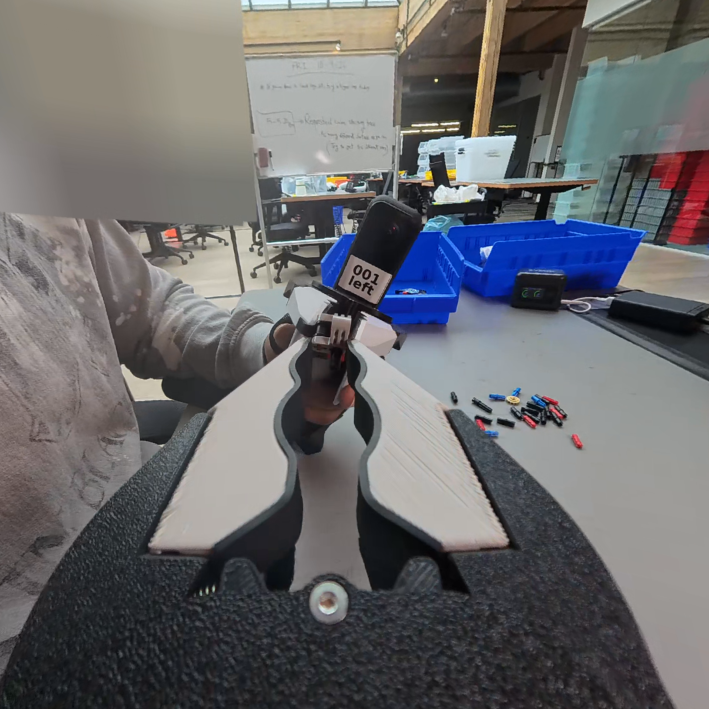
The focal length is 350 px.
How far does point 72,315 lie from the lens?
22.5 centimetres

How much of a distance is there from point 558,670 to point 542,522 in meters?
0.027

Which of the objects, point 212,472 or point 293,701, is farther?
point 212,472

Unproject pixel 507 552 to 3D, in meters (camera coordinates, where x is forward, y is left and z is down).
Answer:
(0.062, -0.027, 0.036)

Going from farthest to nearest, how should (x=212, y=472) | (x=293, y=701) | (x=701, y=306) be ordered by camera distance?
(x=701, y=306) > (x=212, y=472) > (x=293, y=701)

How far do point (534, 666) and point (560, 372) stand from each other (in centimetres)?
44.9

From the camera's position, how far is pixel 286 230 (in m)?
3.372

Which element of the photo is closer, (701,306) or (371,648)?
(371,648)

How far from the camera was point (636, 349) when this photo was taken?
484 mm

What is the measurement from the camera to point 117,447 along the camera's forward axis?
0.782 ft

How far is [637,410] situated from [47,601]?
0.452 metres

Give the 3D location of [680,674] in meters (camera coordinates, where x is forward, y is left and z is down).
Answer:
(0.169, -0.156, 0.155)

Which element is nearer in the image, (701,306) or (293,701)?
(293,701)

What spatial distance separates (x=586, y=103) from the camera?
17.303 feet

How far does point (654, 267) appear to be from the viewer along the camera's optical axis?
3.552m

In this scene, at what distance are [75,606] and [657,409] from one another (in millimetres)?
465

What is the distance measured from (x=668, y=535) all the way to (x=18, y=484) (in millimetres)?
379

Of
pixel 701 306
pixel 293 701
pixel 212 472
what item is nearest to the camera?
pixel 293 701

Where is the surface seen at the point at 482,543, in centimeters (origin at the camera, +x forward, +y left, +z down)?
(6.3, -2.3, 3.5)

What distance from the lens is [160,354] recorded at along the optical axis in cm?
37.3

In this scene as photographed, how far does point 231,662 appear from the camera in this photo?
4.2cm

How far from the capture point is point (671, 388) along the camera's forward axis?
399mm

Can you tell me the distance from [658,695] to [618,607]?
1.1 centimetres
